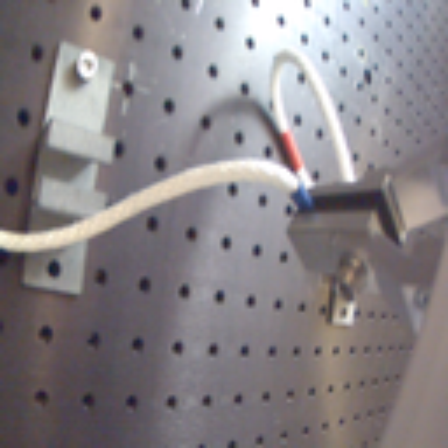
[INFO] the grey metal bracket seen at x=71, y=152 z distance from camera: 13.6 cm
